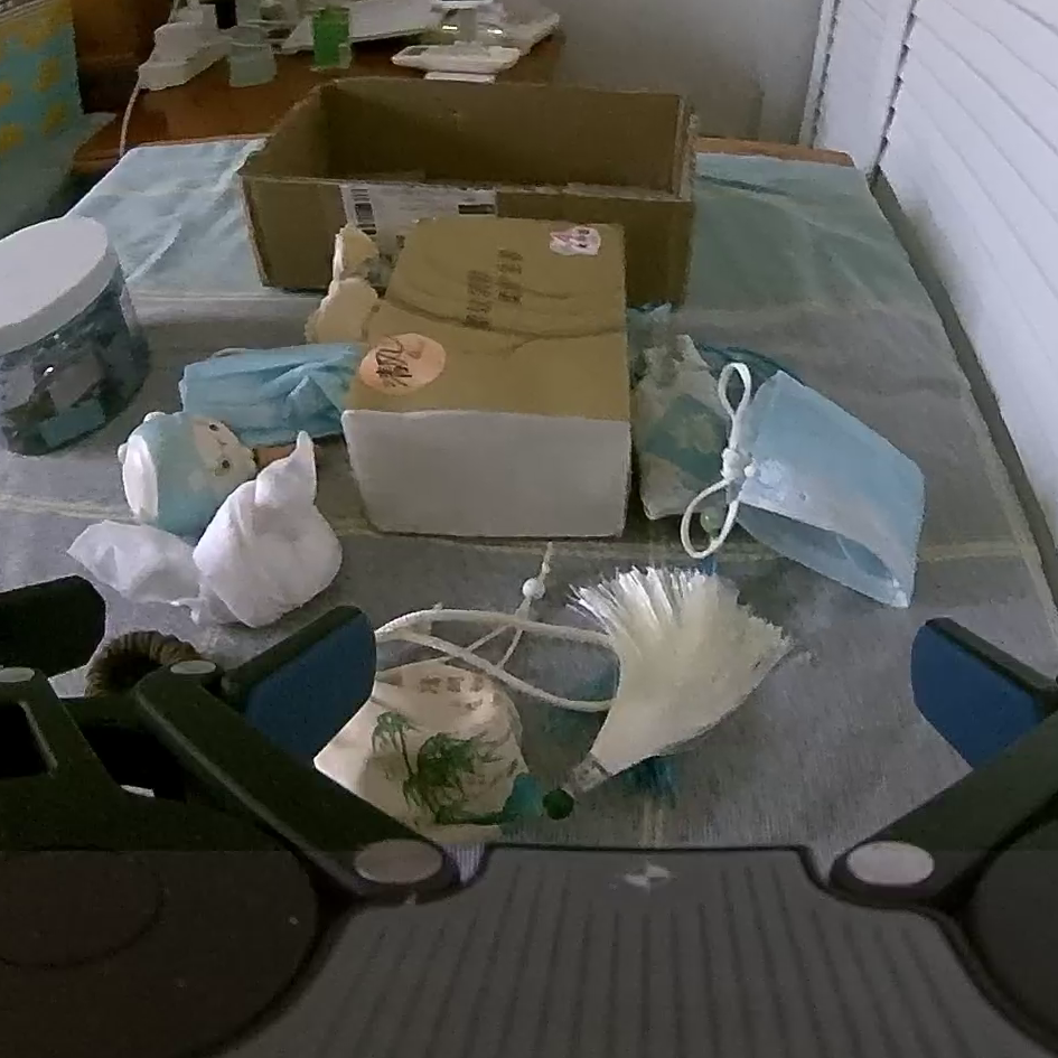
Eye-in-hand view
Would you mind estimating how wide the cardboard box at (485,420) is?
~3.6 inches
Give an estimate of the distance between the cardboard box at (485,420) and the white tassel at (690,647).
~3.8 inches
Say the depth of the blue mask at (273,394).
~12.2 inches
